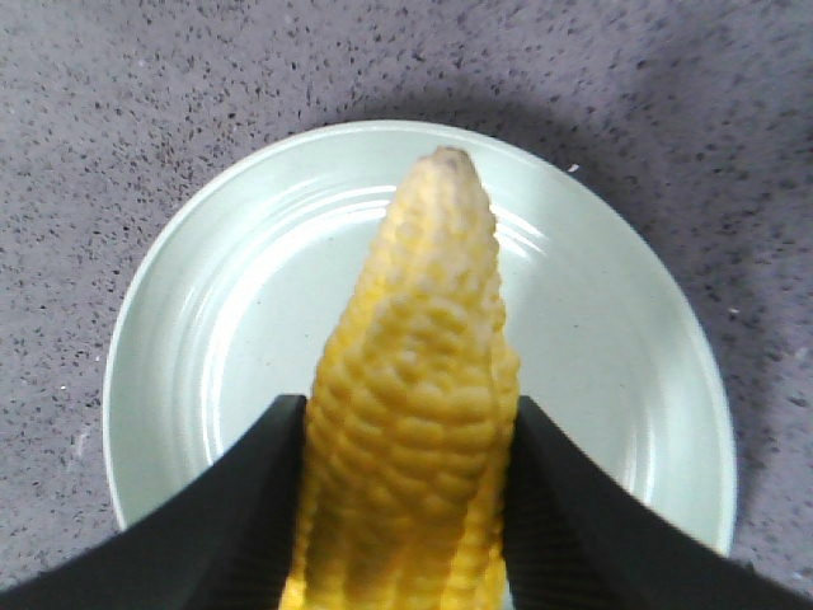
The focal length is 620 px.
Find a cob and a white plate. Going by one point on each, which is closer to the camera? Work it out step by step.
Cob: at (410, 413), depth ≈ 9.4 cm
White plate: at (238, 292), depth ≈ 21.4 cm
Comparison: 9.4 < 21.4
Closer: cob
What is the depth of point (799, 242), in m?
0.177
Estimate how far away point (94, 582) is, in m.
0.060
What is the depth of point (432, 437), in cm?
9.4
